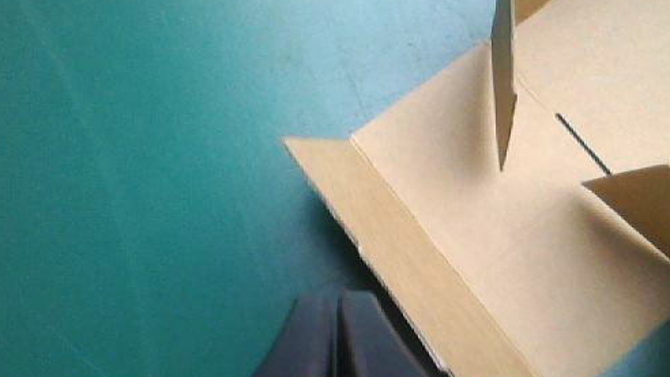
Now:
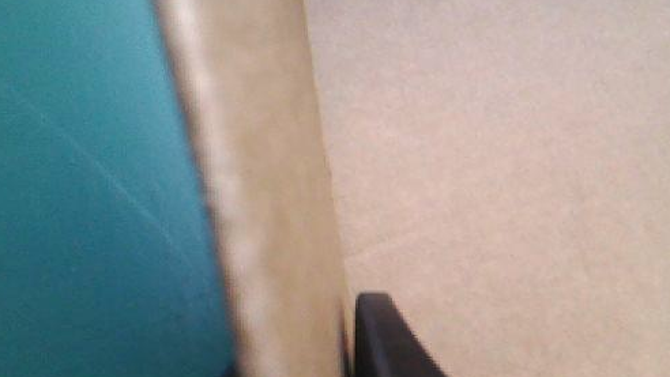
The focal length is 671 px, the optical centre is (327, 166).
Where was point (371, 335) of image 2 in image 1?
on the gripper
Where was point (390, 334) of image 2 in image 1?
on the gripper
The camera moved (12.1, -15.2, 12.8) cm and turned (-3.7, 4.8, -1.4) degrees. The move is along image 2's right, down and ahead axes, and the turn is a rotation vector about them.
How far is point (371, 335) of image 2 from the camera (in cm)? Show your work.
In image 1: it moves with the camera, so can't triangulate
Estimated depth ≈ 9.8 cm
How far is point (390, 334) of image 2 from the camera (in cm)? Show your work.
In image 1: it moves with the camera, so can't triangulate
Estimated depth ≈ 9.9 cm
